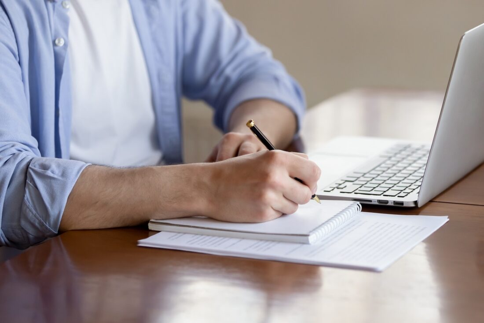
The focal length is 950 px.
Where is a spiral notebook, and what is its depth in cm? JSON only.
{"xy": [274, 229], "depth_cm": 105.2}
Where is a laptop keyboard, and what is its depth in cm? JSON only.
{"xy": [387, 173], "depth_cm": 128.0}
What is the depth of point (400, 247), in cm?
101.5
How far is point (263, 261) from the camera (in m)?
0.99
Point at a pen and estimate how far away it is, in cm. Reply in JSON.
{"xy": [270, 147], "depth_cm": 118.5}
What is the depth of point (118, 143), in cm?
154.7
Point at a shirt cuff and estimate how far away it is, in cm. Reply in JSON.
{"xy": [47, 194], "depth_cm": 111.4}
